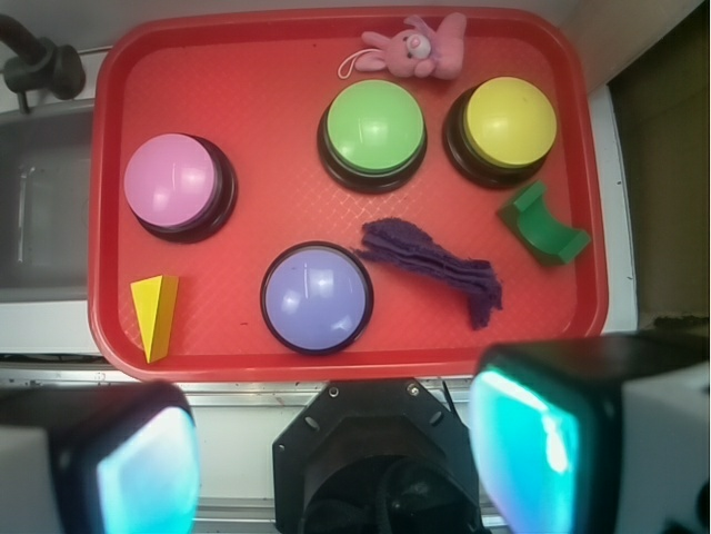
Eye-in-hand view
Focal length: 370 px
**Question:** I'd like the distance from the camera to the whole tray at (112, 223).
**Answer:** 29.2 cm from the camera.

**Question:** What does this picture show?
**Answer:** It shows a view from above of a red tray with colourful round buttons, toy blocks, a plush toy and a cloth, with a gripper at the bottom edge.

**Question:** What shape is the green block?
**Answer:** It is a block with a curved, arch-like hollow cut out of one side.

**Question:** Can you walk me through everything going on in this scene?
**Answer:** A red tray holds four round, domed buttons in pink, green, yellow and purple, along with a yellow wedge, a green curved block, a crumpled dark purple cloth and a small pink plush toy. Two gripper fingers with glowing blue-green surfaces reach in from the bottom of the view. A grey sink basin with a dark tap sits to the left.

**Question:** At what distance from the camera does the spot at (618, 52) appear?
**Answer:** I'd say 26.2 cm.

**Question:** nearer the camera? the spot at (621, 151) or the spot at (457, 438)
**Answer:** The spot at (457, 438) is closest.

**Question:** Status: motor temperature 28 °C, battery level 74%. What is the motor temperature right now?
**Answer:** 28 °C

